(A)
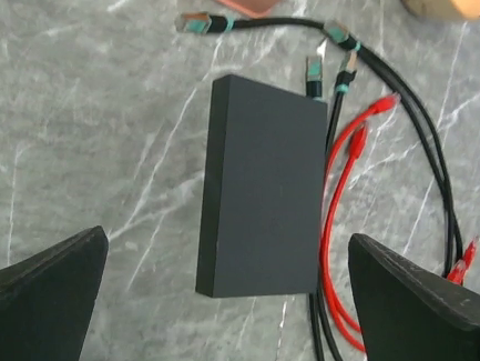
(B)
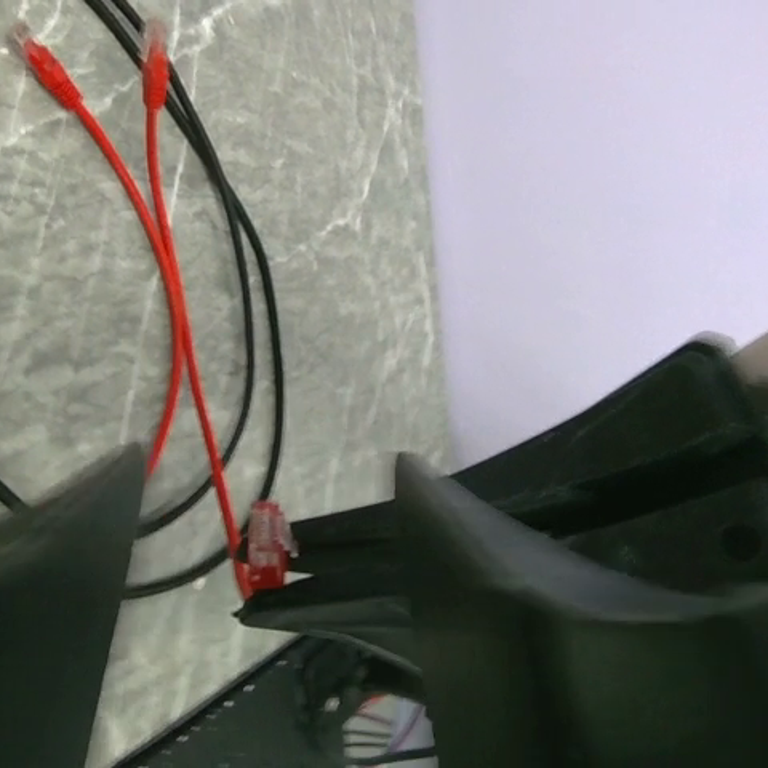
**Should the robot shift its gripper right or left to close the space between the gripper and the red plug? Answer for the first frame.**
Right

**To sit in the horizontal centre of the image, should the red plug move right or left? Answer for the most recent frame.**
Right

